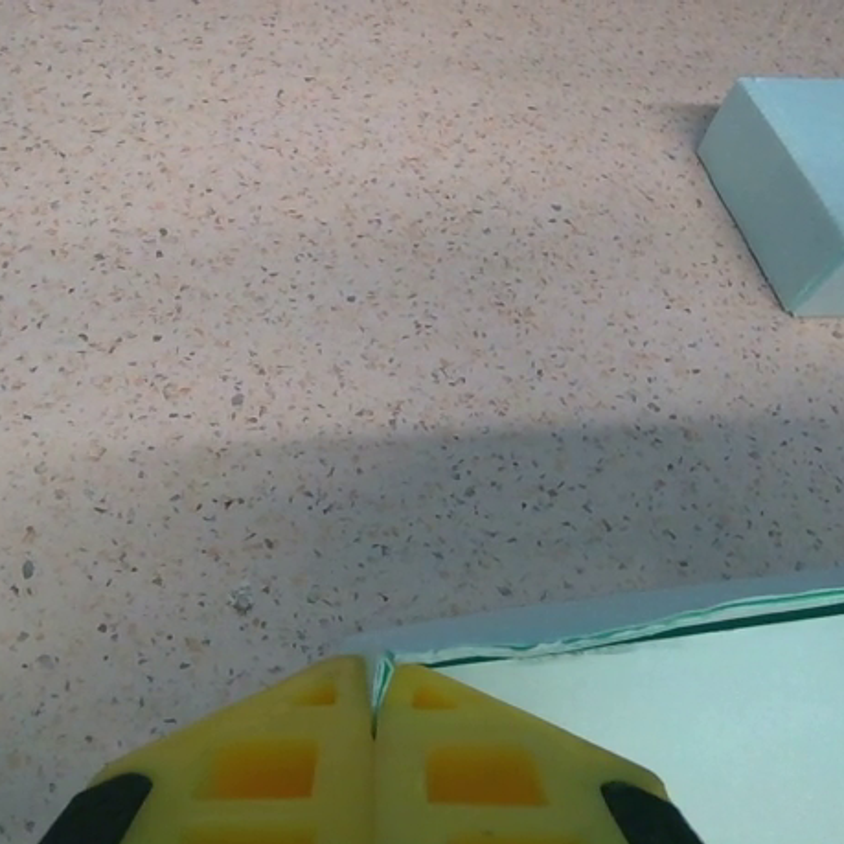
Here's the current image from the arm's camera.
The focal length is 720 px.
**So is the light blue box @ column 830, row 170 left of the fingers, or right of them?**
Right

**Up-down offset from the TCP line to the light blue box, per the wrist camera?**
Up 0.040 m

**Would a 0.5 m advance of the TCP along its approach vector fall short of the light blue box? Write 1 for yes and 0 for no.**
0

